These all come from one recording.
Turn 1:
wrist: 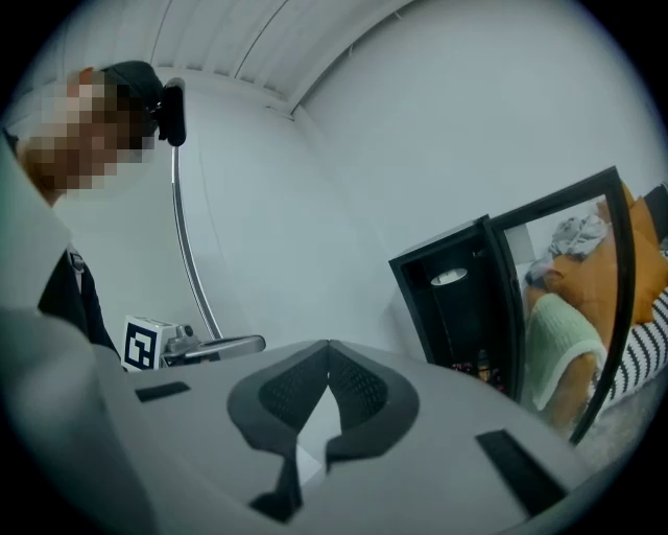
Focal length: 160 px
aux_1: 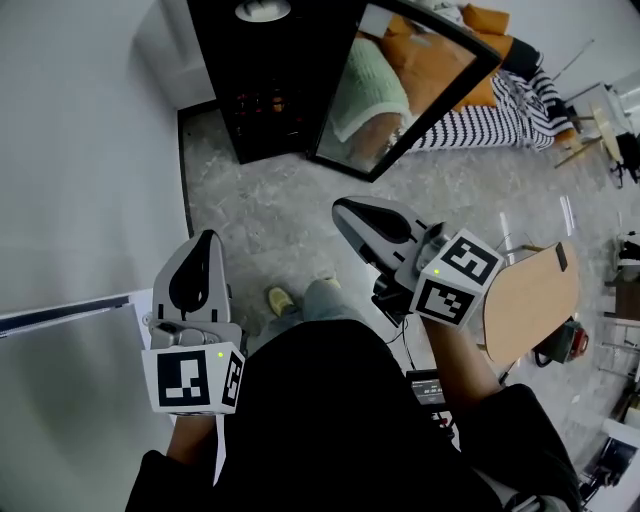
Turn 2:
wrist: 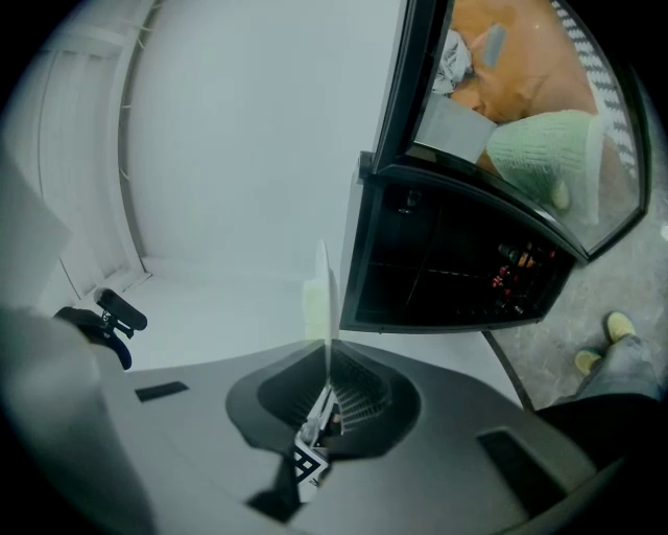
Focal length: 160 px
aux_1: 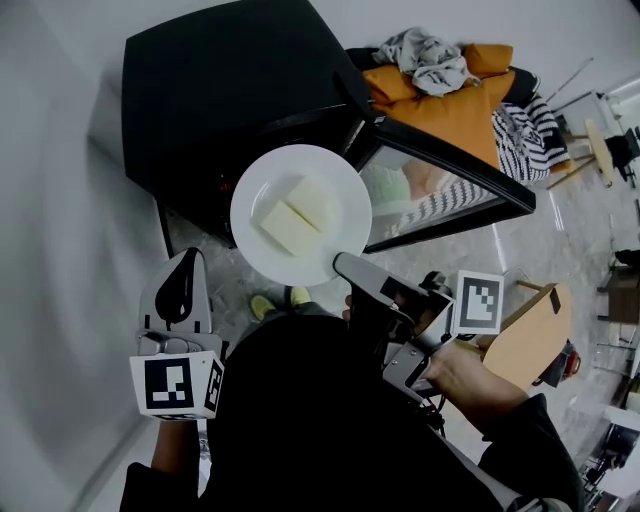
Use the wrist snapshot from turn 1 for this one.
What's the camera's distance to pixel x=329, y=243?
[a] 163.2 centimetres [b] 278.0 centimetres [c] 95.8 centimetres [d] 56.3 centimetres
c
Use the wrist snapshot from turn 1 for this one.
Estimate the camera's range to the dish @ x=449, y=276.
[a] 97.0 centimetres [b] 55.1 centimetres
b
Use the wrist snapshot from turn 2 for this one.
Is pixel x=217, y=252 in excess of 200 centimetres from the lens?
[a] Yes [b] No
b
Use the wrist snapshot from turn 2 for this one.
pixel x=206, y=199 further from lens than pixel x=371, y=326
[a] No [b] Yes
b
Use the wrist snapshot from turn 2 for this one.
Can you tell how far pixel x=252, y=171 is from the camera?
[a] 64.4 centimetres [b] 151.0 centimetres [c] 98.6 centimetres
a
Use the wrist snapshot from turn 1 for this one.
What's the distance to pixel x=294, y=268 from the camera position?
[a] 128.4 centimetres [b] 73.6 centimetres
b
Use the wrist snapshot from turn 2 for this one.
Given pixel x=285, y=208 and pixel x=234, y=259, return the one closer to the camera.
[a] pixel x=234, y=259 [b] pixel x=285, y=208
b
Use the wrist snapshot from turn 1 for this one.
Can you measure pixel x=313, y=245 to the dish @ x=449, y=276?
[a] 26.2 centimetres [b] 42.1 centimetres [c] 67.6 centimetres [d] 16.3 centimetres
c
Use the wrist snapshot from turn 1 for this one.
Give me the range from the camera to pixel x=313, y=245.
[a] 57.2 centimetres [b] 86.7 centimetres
b
